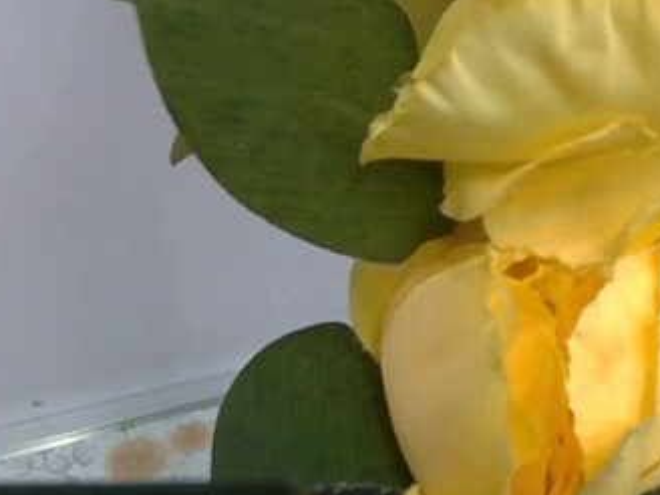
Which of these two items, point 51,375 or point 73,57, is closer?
point 73,57

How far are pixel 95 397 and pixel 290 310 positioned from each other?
15.5 centimetres

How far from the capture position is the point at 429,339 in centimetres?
8.3

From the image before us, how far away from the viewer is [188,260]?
64.8 centimetres

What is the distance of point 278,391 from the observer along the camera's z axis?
0.332ft

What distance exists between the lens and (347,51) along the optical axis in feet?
0.281

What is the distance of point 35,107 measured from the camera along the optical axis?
1.765 feet

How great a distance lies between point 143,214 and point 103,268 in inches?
1.97

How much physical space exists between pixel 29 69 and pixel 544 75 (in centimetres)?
49.0

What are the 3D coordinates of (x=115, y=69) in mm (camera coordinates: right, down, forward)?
(-120, -103, 537)

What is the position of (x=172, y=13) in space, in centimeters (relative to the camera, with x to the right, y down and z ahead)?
(-1.4, -2.2, 8.5)

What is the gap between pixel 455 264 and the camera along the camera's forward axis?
0.084 metres

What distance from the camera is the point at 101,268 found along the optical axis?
24.74 inches

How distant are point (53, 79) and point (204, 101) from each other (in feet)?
1.550

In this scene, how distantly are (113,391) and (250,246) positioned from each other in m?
0.157

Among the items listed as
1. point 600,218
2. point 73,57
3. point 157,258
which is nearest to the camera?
point 600,218

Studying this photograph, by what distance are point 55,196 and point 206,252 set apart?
0.370 ft

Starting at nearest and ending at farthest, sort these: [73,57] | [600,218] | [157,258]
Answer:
[600,218], [73,57], [157,258]

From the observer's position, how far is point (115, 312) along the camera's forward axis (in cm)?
65.7

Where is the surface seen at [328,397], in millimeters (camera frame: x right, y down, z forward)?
(0, 16, 97)

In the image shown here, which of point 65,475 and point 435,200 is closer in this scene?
point 435,200

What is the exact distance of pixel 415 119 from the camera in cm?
7.8
